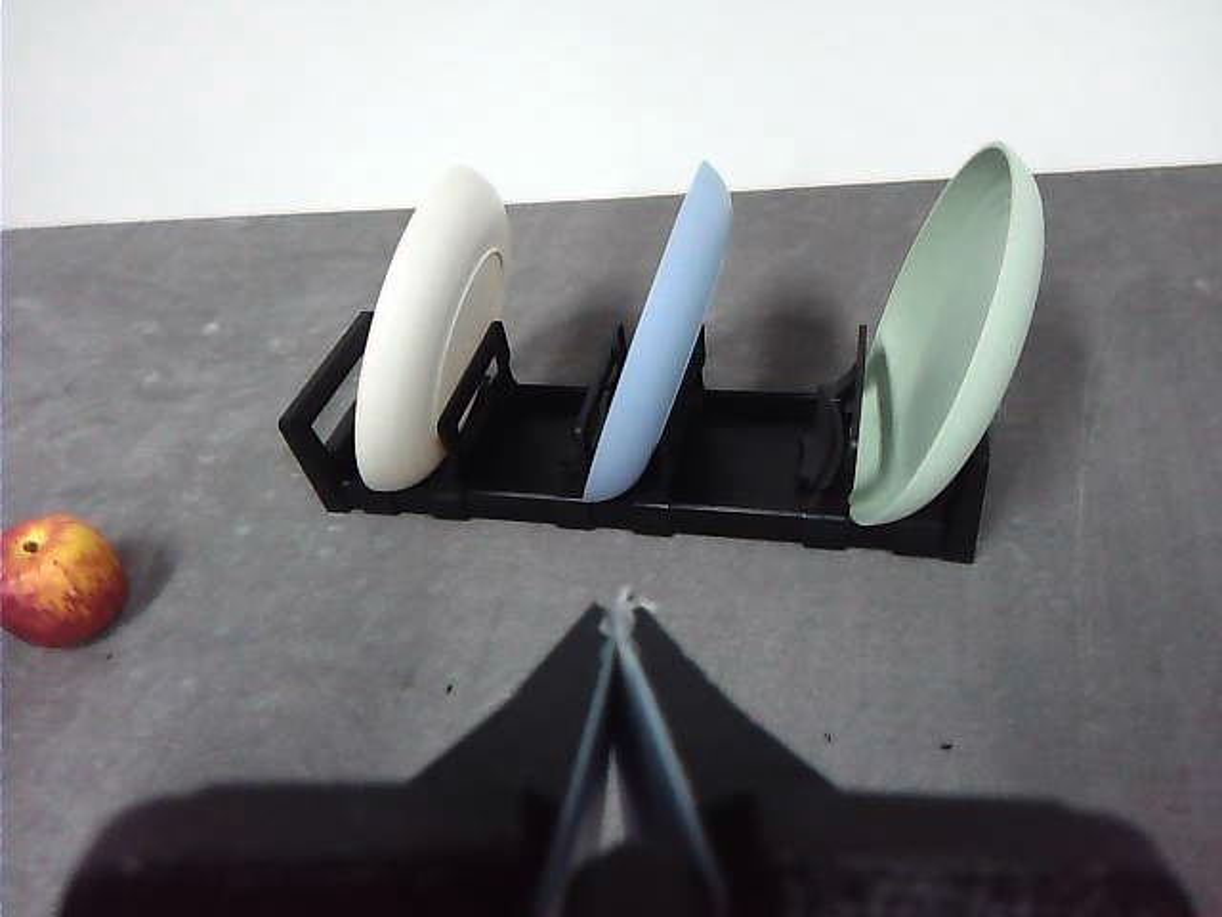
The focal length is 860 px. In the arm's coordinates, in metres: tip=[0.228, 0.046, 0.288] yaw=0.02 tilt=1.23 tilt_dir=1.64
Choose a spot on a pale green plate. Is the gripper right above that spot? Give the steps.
Pale green plate: at (957, 316)
Where the gripper would land: below the image
Offset right in the image ≈ 0.156 m
Offset up in the image ≈ 0.309 m
Image right, in the arm's axes = (cos(yaw), sin(yaw)) = (cos(0.02), sin(0.02)) = (1.000, 0.020)
Image up, in the arm's axes = (-sin(yaw), cos(yaw)) = (-0.020, 1.000)
Move = offset right × image right + offset up × image up = 0.156 × (1.000, 0.020) + 0.309 × (-0.020, 1.000) = (0.150, 0.312) m
Goal = tip + move = (0.228, 0.046) + (0.150, 0.312) = (0.378, 0.358) m
Distance to move = √(0.150² + 0.312²) = 0.346 m
Lined up (within 0.02 m)? 0.346 ≥ 0.02, so no
